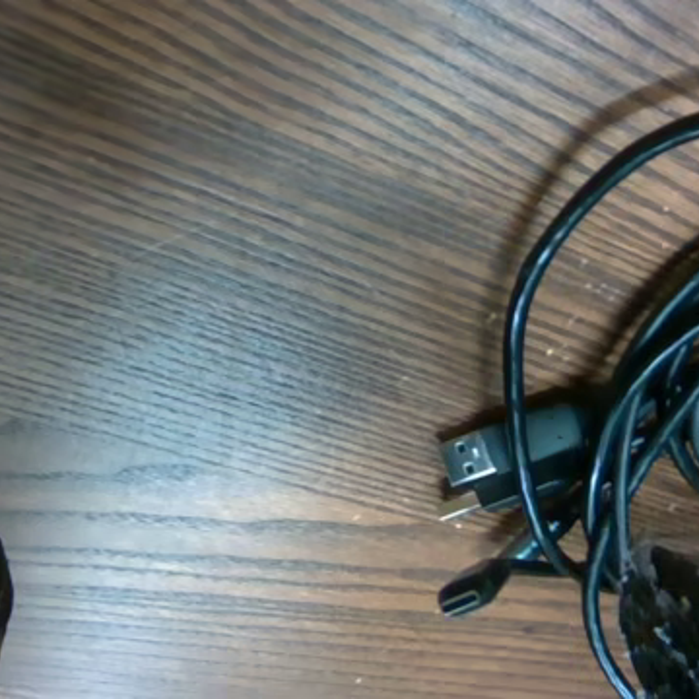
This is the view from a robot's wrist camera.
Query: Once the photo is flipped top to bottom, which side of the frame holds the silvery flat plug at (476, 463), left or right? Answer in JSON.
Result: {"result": "right"}
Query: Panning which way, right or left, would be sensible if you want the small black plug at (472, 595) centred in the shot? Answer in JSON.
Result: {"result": "right"}
